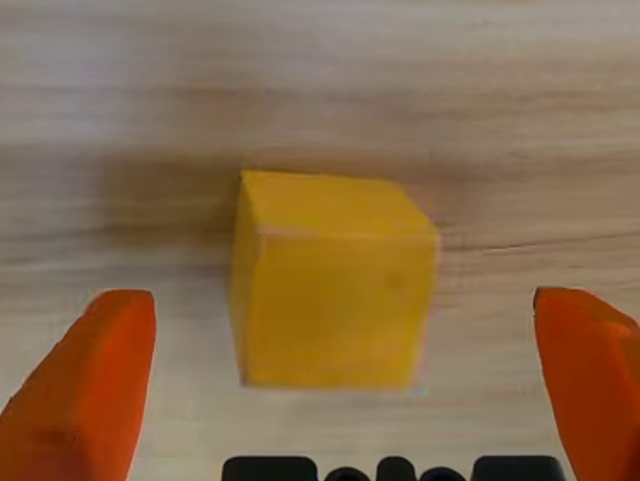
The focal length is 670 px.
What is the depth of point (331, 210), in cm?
14.5
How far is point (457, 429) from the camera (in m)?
0.218
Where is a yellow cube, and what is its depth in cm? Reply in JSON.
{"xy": [332, 278], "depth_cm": 13.6}
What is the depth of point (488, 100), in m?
0.172
